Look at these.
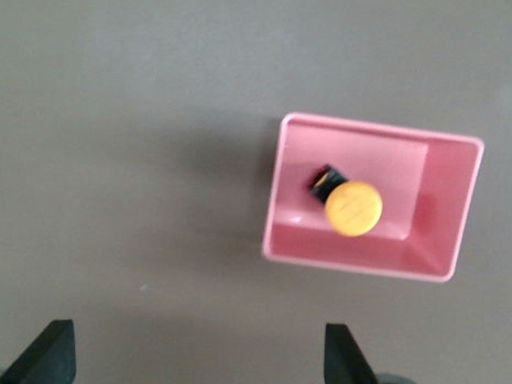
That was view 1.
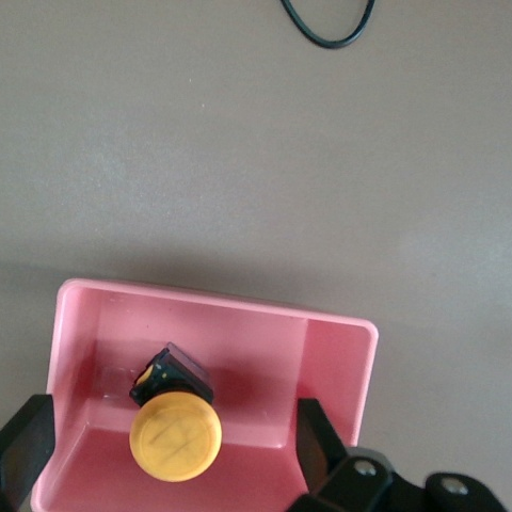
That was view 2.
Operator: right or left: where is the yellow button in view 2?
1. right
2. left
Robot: 2.
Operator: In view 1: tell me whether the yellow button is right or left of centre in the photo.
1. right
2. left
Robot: 1.
